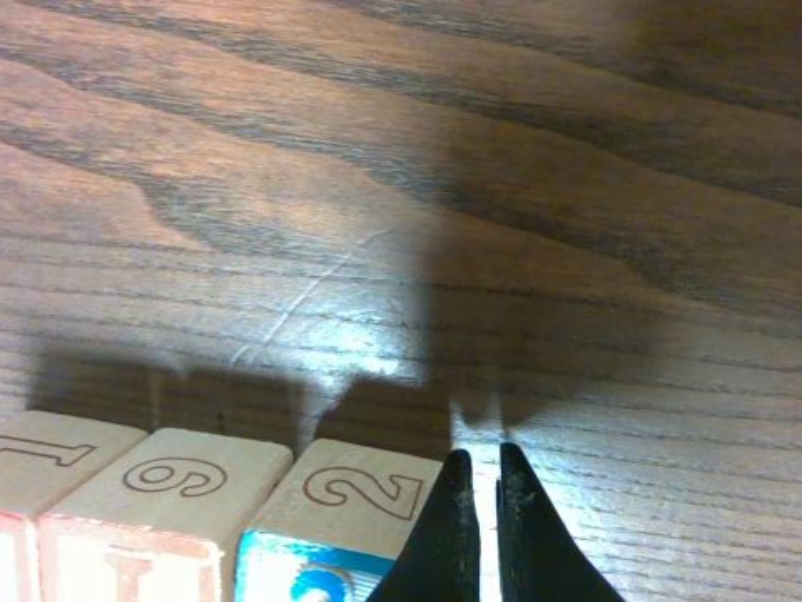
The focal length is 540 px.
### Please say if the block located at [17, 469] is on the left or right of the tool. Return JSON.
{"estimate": "left"}

